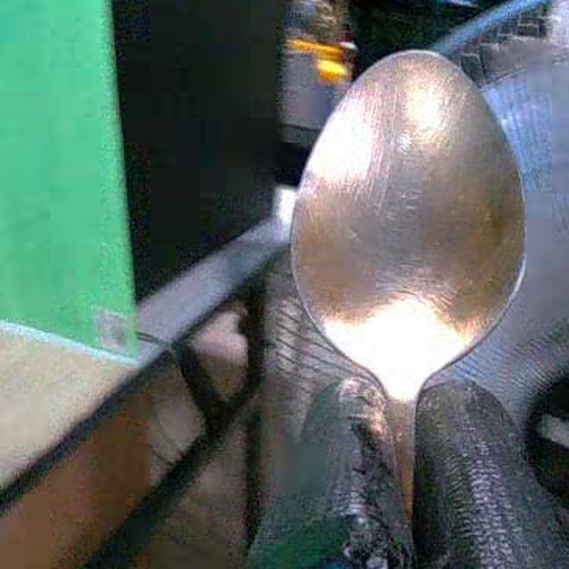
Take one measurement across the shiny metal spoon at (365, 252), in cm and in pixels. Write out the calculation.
Physical size ≈ 4.2 cm
Opposite edges: (293, 218), (499, 317)
Apparent size = √((499 − 293)² + (317 − 218)²) = 229 px
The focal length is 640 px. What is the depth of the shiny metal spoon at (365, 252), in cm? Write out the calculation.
Distance from the camera = focal length × physical size / apparent size = 640 × 4.2 / 229 = 11.7 cm
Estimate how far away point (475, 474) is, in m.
0.071
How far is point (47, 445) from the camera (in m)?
0.292
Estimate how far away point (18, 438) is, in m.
0.292
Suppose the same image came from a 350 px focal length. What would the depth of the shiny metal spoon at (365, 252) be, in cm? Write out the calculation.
Distance from the camera = focal length × physical size / apparent size = 350 × 4.2 / 229 = 6.4 cm
